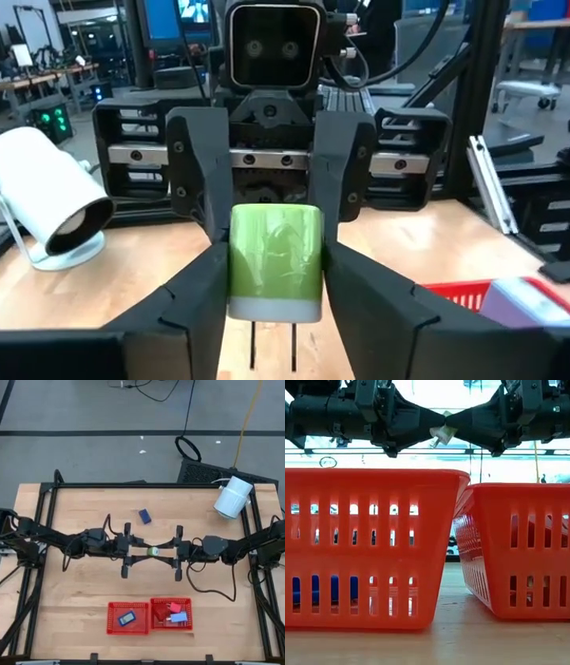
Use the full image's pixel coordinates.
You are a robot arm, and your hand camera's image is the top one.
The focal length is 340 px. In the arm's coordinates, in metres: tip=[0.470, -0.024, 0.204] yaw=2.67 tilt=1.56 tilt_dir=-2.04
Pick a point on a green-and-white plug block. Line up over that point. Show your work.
Green-and-white plug block: pixel (275, 263)
Going straight down, the gripper lands at: (273, 253)
Error right in the image ~ 0.000 m
Error up in the image ~ -0.009 m
Image right, in the arm's axes = (cos(yaw), sin(yaw)) = (cos(2.67), sin(2.67)) = (-0.891, 0.454)
Image up, in the arm's axes = (-sin(yaw), cos(yaw)) = (-0.454, -0.891)
Move = error right * image right + error up * image up = 0.000 * (-0.891, 0.454) + (-0.009) * (-0.454, -0.891) = (0.004, 0.008) m
Target = tip + move = (0.470, -0.024) + (0.004, 0.008) = (0.474, -0.016) m
Distance to move = sqrt(0.004**2 + 0.008**2) = 0.009 m
Lined up before moving (within 0.02 m)? 0.009 < 0.02, so yes
